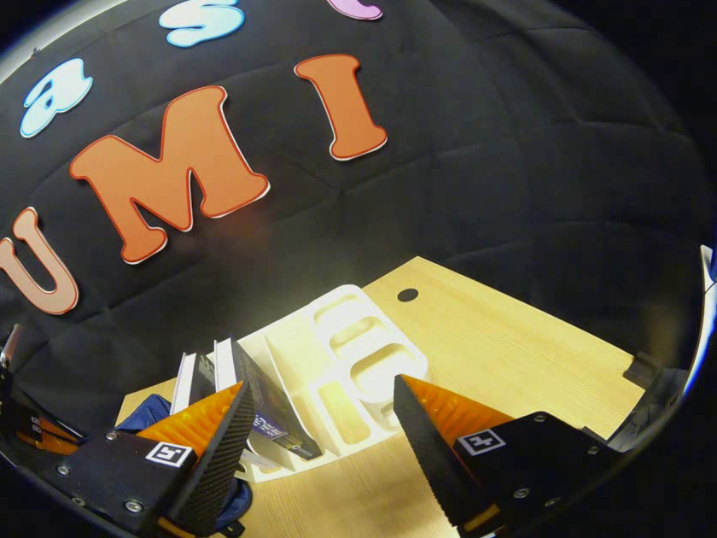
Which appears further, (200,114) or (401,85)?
(401,85)

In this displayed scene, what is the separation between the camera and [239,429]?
0.325 ft

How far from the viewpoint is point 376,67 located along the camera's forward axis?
0.515m

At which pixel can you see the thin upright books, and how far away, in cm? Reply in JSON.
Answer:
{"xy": [271, 412], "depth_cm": 31.2}

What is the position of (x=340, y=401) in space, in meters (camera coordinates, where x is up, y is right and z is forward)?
(-0.290, -0.025, 0.473)

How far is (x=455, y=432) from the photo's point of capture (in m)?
0.084

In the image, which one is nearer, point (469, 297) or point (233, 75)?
point (233, 75)

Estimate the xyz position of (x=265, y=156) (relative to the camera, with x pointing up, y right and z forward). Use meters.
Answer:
(0.264, -0.182, 0.497)

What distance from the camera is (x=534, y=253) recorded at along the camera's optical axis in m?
0.874

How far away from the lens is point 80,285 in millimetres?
391

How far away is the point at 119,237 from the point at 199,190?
218mm

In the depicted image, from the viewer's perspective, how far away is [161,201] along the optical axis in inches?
16.77

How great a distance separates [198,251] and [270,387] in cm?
35.4

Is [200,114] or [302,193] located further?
[302,193]

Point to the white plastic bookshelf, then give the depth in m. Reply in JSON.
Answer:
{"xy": [352, 361], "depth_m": 0.358}

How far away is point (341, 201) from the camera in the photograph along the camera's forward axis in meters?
0.624

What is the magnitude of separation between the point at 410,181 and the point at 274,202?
364 mm

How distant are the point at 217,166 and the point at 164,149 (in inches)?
4.77

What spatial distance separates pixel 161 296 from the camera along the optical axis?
51.4 cm
